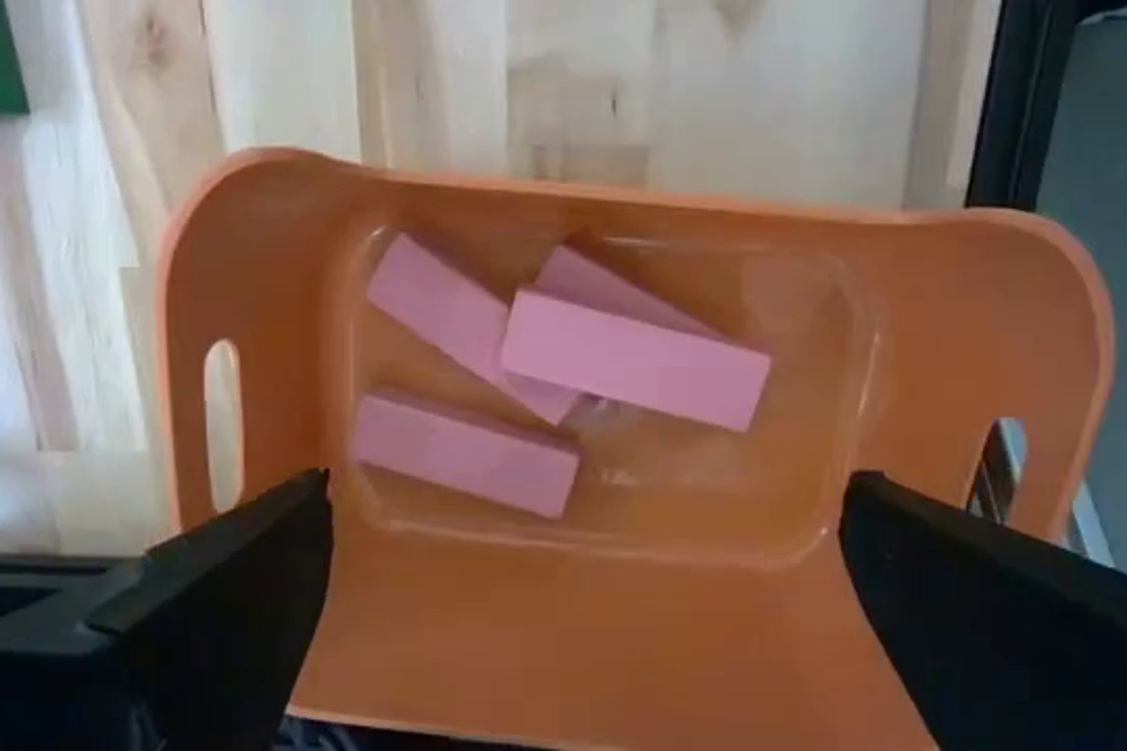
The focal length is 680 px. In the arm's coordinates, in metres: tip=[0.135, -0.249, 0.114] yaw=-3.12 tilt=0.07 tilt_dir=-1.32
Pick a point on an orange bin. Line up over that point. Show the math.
Orange bin: at (942, 313)
Going straight down, the gripper lands at: (571, 363)
Error right in the picture ≈ 0.099 m
Error up in the picture ≈ 0.015 m
Picture right, in the arm's axes = (cos(yaw), sin(yaw)) = (cos(-3.12), sin(-3.12)) = (-1.000, -0.022)
Picture up, in the arm's axes = (-sin(yaw), cos(yaw)) = (0.022, -1.000)
Move = error right × picture right + error up × picture up = 0.099 × (-1.000, -0.022) + 0.015 × (0.022, -1.000) = (-0.099, -0.017) m
Target = tip + move = (0.135, -0.249) + (-0.099, -0.017) = (0.036, -0.266) m
Length of the move = √((-0.099)² + (-0.017)²) = 0.100 m
Lined up before the move (within 0.02 m)? 0.100 ≥ 0.02, so no
